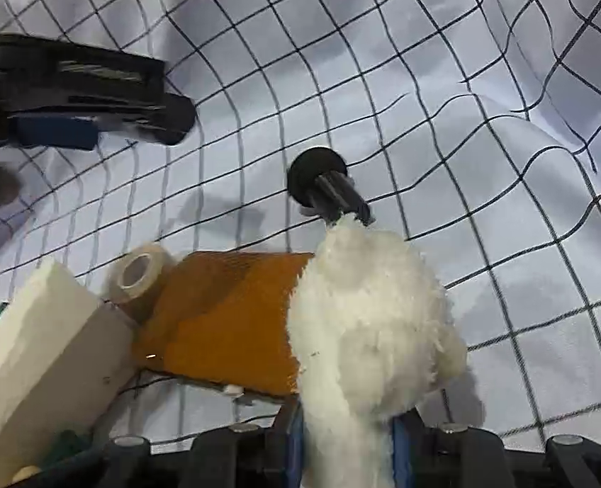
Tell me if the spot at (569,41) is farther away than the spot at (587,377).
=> Yes
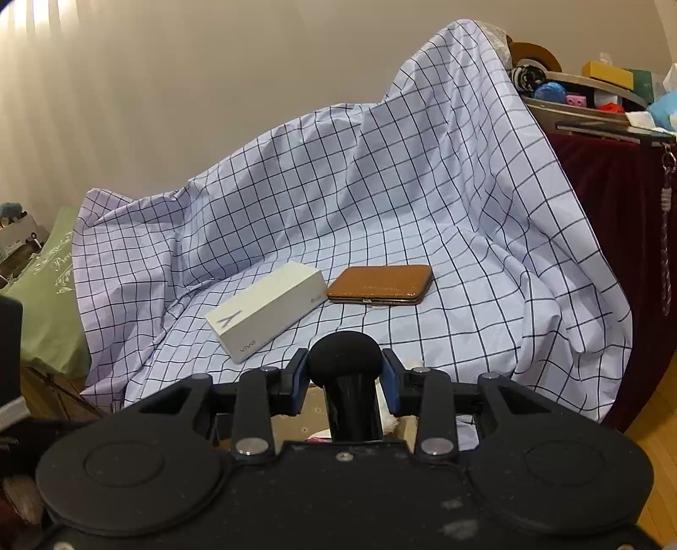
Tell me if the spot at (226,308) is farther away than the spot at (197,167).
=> No
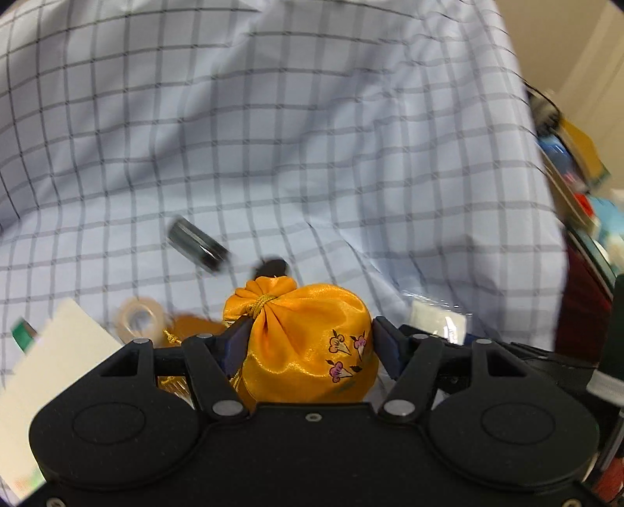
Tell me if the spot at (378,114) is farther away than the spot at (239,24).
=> Yes
